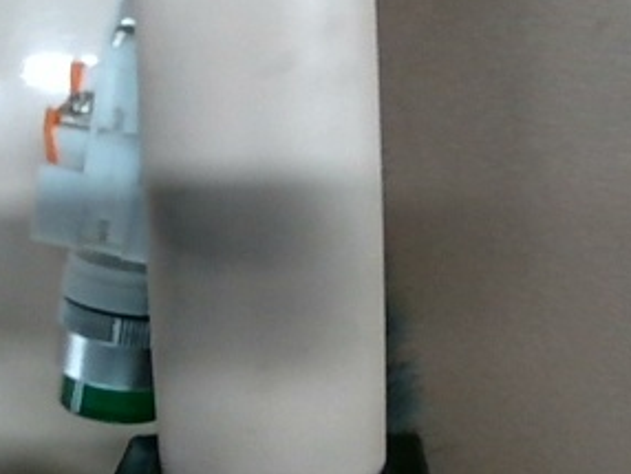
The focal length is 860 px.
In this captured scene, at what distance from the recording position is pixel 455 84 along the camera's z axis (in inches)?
7.03

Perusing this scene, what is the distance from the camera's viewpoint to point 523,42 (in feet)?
0.57

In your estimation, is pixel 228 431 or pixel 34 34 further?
pixel 34 34

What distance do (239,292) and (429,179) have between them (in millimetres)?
62

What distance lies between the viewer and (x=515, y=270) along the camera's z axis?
18.0 cm

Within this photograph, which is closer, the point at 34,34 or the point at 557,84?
the point at 557,84

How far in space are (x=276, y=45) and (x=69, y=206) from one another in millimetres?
65

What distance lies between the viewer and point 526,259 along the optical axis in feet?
0.59

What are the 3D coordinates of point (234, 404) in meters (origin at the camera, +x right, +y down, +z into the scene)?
(-0.013, 0.026, 0.139)

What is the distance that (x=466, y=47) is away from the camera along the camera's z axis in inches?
6.97

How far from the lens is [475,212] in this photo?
0.18 metres

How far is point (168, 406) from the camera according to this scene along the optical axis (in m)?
0.15

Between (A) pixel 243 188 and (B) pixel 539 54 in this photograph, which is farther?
(B) pixel 539 54

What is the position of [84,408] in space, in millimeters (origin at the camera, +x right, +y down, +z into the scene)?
(-46, 34, 175)

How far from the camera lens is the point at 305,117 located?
0.13 meters

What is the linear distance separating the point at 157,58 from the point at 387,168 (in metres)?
0.07

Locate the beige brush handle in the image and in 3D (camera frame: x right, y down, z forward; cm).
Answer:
[261,190], at (-0.8, -0.7, 13.3)

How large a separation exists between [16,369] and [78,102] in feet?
0.23
